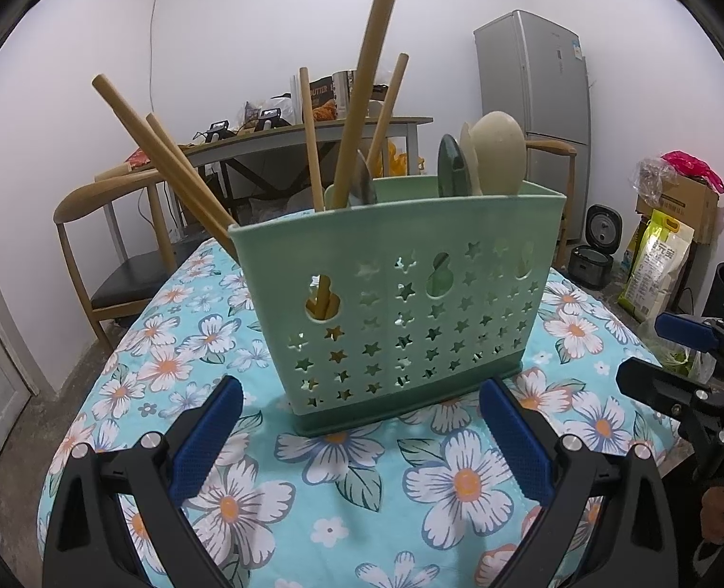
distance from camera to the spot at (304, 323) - 13.4 centimetres.
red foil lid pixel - Not found.
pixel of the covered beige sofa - Can't see any covered beige sofa.
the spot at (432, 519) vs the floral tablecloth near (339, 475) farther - The floral tablecloth near (339, 475).
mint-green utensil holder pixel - (401, 308)
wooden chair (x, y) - (115, 246)
